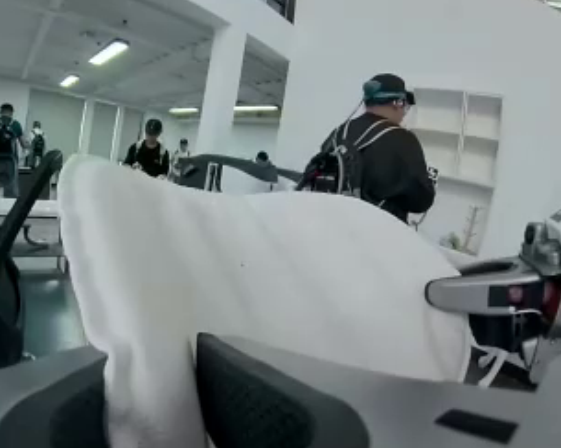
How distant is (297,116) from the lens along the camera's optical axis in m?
2.914

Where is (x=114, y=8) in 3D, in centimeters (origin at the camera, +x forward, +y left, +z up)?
(208.4, 157.5, 235.6)

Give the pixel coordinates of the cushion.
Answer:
(186, 329)

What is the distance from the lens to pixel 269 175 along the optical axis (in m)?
1.954

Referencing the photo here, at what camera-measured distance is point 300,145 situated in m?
2.870

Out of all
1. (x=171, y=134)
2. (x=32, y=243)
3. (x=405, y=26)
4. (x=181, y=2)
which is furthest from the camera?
(x=171, y=134)

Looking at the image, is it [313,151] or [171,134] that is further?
[171,134]

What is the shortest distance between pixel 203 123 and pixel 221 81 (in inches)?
16.92

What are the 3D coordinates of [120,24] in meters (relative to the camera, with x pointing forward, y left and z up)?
(2.465, 1.744, 2.458)

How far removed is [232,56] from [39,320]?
2626mm

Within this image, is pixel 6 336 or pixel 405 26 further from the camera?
pixel 405 26

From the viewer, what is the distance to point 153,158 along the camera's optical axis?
2748 mm

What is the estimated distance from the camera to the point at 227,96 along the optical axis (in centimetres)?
238.4

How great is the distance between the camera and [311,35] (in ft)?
9.078

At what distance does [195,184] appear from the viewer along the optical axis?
1.886 metres

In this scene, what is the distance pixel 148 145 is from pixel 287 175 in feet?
5.190

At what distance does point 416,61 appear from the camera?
7.044 feet

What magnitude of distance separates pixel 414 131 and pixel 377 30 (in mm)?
997
